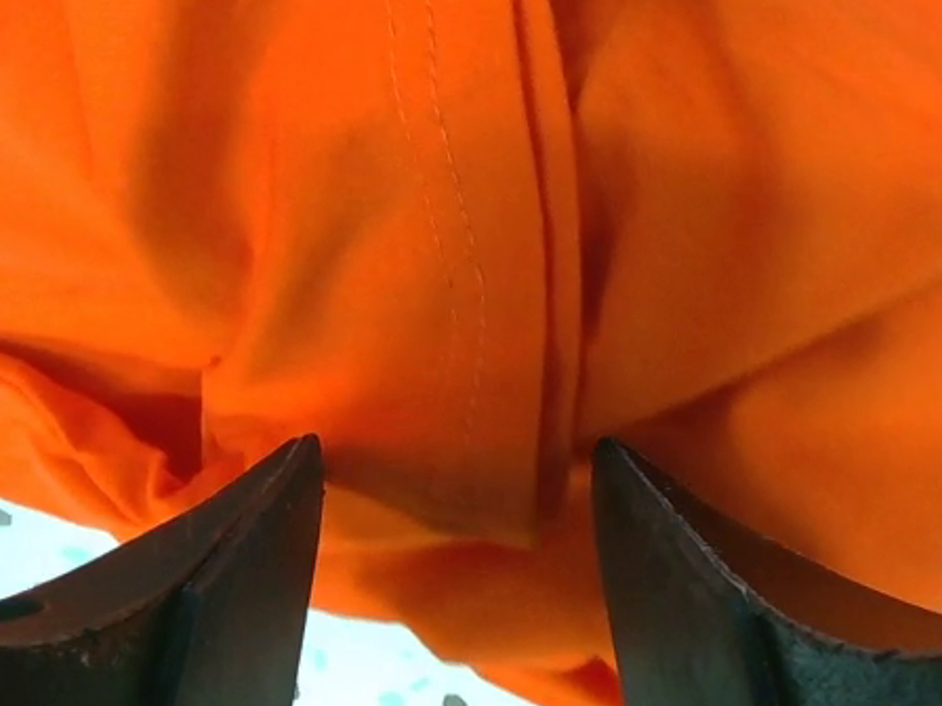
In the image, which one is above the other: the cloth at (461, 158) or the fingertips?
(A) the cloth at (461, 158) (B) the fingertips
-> A
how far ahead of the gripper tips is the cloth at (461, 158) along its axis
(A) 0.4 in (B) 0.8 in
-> B
